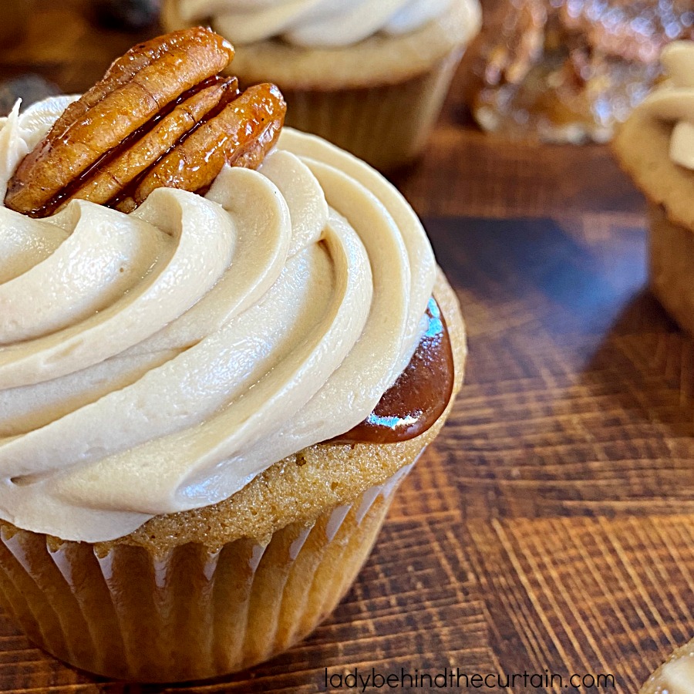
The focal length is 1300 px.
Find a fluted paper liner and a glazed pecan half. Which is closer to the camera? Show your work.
Fluted paper liner: at (376, 114), depth ≈ 28.7 cm
Glazed pecan half: at (150, 129), depth ≈ 17.4 cm
Comparison: 17.4 < 28.7
Closer: glazed pecan half
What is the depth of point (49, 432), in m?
0.154
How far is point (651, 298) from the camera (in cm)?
26.9
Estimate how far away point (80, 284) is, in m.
0.160
